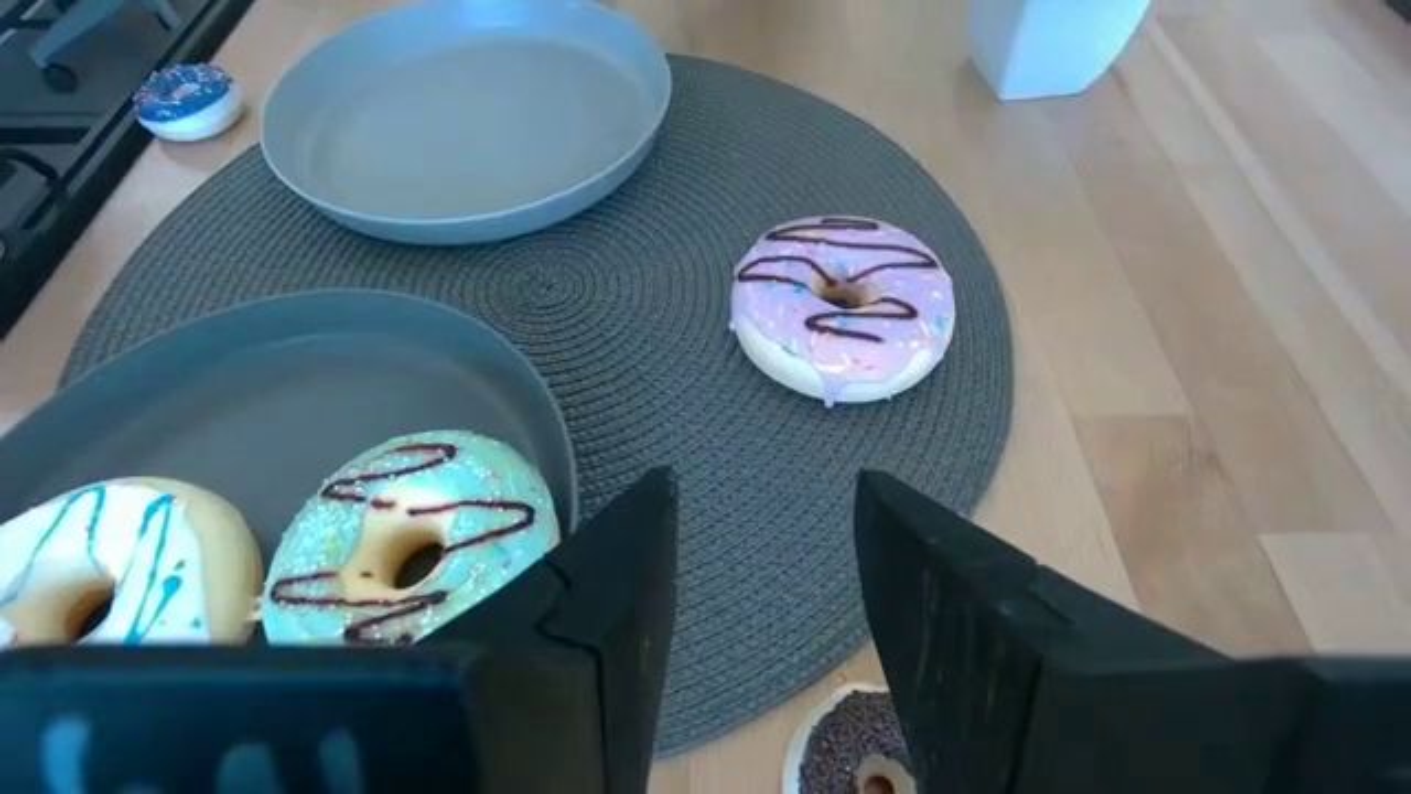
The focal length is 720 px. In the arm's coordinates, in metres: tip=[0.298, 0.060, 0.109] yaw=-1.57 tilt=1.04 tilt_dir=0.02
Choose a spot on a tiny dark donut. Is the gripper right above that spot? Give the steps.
Tiny dark donut: at (858, 753)
Going straight down, the gripper lands at: (752, 726)
Error right in the picture ≈ 0.026 m
Error up in the picture ≈ -0.009 m
Picture right, in the arm's axes = (cos(yaw), sin(yaw)) = (cos(-1.57), sin(-1.57)) = (0.001, -1.000)
Picture up, in the arm's axes = (-sin(yaw), cos(yaw)) = (1.000, 0.001)
Move = error right × picture right + error up × picture up = 0.026 × (0.001, -1.000) + (-0.009) × (1.000, 0.001) = (-0.009, -0.026) m
Goal = tip + move = (0.298, 0.060) + (-0.009, -0.026) = (0.289, 0.034) m
Length of the move = √((-0.009)² + (-0.026)²) = 0.028 m
Lined up (within 0.02 m)? 0.028 ≥ 0.02, so no
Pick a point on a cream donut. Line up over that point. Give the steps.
Cream donut: at (89, 565)
Going straight down, the gripper lands at: (752, 726)
Error right in the picture ≈ -0.179 m
Error up in the picture ≈ 0.032 m
Picture right, in the arm's axes = (cos(yaw), sin(yaw)) = (cos(-1.57), sin(-1.57)) = (0.001, -1.000)
Picture up, in the arm's axes = (-sin(yaw), cos(yaw)) = (1.000, 0.001)
Move = error right × picture right + error up × picture up = -0.179 × (0.001, -1.000) + 0.032 × (1.000, 0.001) = (0.032, 0.179) m
Goal = tip + move = (0.298, 0.060) + (0.032, 0.179) = (0.330, 0.239) m
Length of the move = √(0.032² + 0.179²) = 0.182 m
Lined up before moving (within 0.02 m)? 0.182 ≥ 0.02, so no
